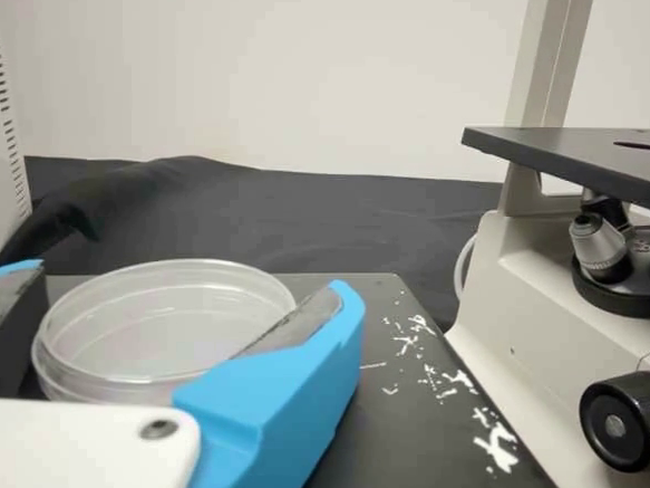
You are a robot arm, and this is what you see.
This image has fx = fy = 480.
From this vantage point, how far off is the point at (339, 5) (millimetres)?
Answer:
~861 millimetres
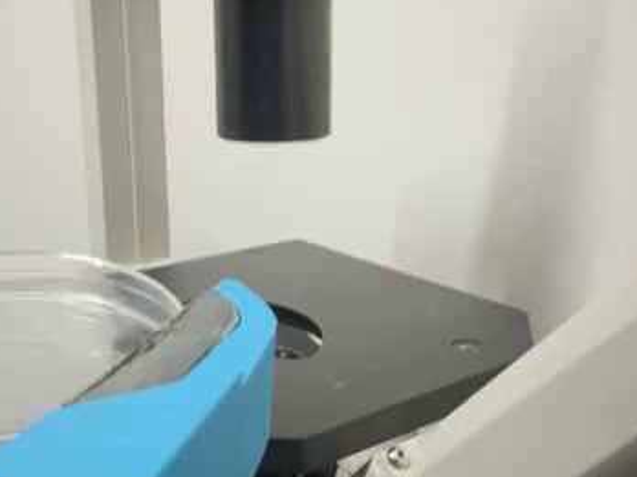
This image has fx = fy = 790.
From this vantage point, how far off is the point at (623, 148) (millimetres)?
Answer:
~391 millimetres
